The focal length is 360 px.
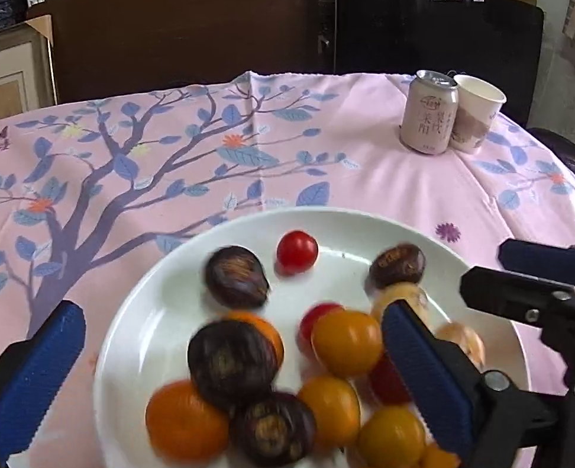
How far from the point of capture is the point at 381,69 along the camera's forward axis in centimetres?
105.1

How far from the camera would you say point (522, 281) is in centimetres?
12.5

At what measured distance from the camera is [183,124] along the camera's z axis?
424 mm

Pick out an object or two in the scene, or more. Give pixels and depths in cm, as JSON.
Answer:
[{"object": "white plate", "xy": [142, 323], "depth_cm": 20.2}, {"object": "paper cup", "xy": [476, 112], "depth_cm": 38.5}, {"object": "dark purple fruit", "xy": [235, 268], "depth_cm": 22.5}, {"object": "pink tree-print tablecloth", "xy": [119, 168], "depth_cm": 35.8}, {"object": "small red tomato", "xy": [296, 250], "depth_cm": 25.3}, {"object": "pink drink can", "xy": [429, 112], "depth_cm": 38.3}]

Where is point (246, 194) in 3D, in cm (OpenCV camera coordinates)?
(-3.9, -3.8, 34.1)

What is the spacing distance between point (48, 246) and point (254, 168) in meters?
0.22

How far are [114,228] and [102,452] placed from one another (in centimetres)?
20.2

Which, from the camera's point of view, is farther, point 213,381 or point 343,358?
point 343,358

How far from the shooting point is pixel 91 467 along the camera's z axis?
153 mm

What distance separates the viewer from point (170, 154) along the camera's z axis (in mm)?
382

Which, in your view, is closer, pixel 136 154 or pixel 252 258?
pixel 252 258

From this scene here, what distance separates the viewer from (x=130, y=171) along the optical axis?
0.35 m

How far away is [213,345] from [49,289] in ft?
0.56

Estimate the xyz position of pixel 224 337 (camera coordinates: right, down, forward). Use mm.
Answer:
(-27, 46, 155)

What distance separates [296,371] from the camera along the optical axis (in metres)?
0.21

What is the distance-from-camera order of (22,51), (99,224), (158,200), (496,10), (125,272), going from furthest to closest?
(496,10) > (22,51) > (158,200) > (99,224) > (125,272)

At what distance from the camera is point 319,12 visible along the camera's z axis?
97.5 centimetres

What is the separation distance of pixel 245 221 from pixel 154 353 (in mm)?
113
